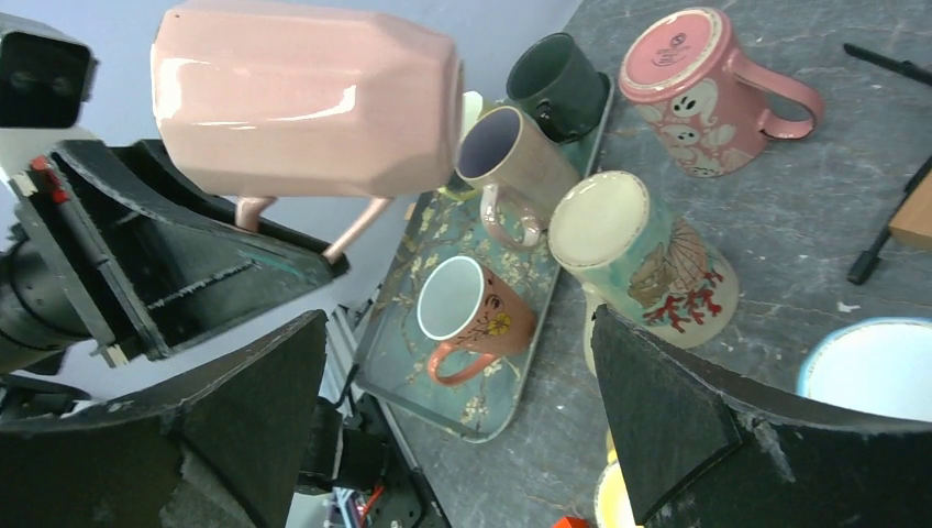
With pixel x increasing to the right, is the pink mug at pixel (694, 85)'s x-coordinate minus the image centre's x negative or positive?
Positive.

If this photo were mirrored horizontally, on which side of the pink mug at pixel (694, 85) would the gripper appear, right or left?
Right.

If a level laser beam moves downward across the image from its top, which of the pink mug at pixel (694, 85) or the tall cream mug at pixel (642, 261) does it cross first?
The pink mug.

